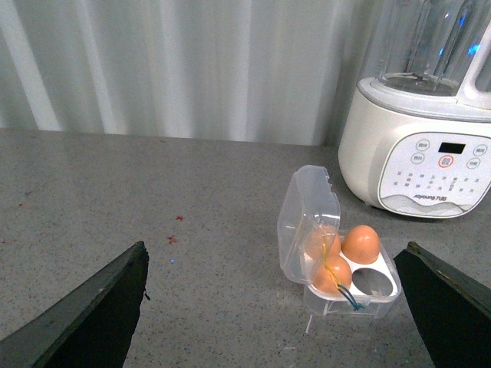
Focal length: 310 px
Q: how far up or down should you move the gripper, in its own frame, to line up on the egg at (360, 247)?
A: Shift 159 mm down.
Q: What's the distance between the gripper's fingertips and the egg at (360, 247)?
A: The egg at (360, 247) is 273 mm away.
